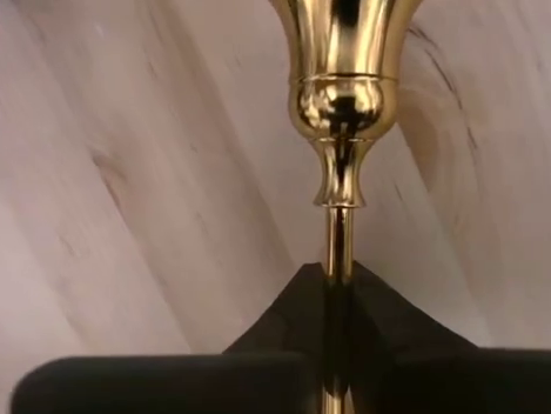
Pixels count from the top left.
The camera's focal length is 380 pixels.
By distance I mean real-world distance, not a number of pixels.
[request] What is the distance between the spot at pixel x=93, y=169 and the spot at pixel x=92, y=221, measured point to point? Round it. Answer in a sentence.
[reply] A straight line from the spot at pixel x=93, y=169 to the spot at pixel x=92, y=221 would be 2 cm long.
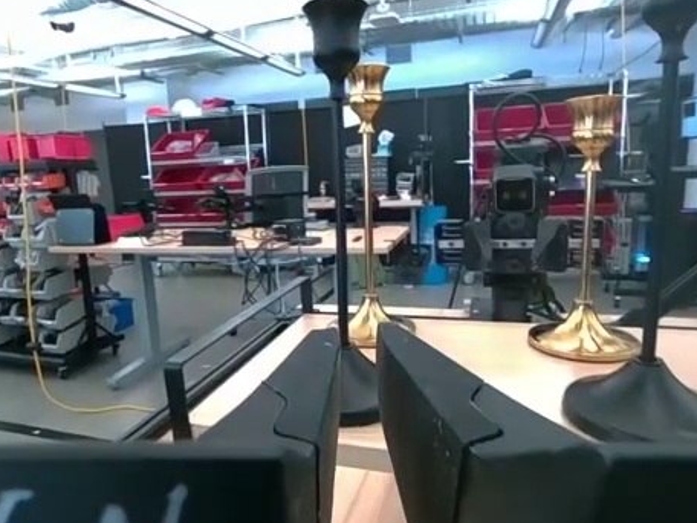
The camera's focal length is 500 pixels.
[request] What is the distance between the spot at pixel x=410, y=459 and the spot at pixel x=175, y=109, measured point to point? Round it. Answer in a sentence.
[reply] A straight line from the spot at pixel x=410, y=459 to the spot at pixel x=175, y=109 would be 558 cm long.
